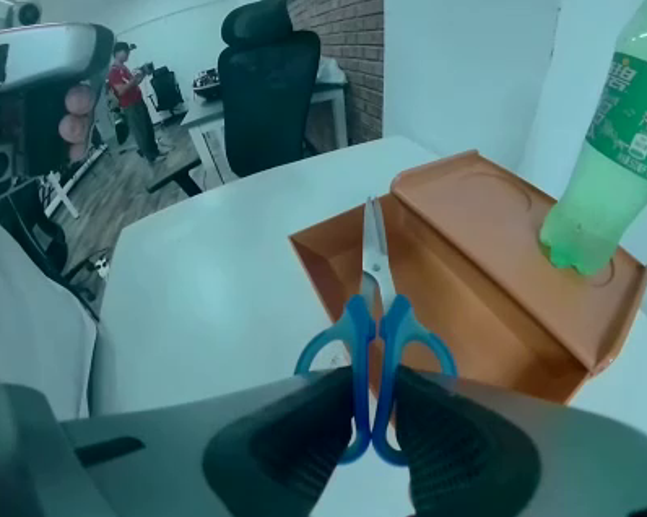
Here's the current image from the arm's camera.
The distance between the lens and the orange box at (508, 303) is 159 millimetres.
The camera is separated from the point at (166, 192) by 2453 millimetres.
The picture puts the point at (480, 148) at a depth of 319 millimetres.
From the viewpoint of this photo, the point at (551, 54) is 151 millimetres away.
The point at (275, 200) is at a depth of 383 millimetres.
